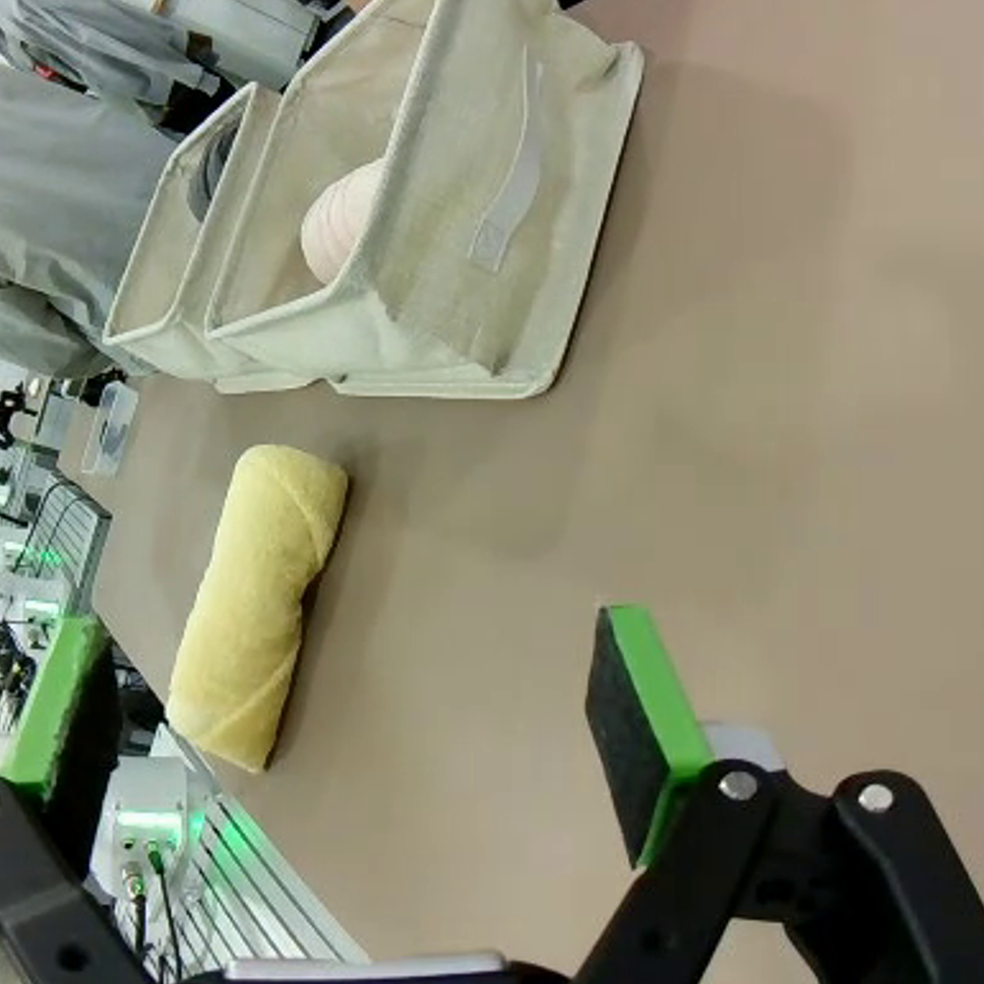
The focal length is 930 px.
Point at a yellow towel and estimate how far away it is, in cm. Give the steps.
Position in the image: (284, 497)
Edges: (209, 752), (298, 451)
Size in pixels = sqrt((298 - 209)^2 + (752 - 451)^2) = 314 px
Physical size ≈ 21.2 cm
Depth = focal length * physical size / size in pixels = 930 * 21.2 / 314 = 62.8 cm
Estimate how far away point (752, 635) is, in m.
0.319
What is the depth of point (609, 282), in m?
0.462
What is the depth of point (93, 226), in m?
1.494
